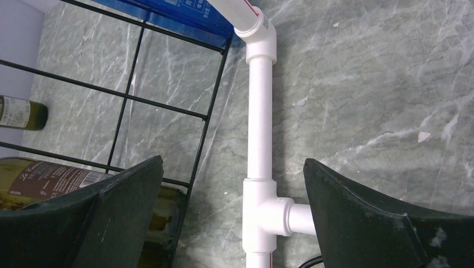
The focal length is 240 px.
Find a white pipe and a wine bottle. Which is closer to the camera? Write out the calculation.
White pipe: pixel (300, 220), depth ≈ 20.8 cm
Wine bottle: pixel (23, 114), depth ≈ 56.3 cm
Comparison: 20.8 < 56.3
Closer: white pipe
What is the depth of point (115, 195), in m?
0.09
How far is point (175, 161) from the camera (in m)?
0.34
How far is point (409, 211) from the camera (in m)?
0.07
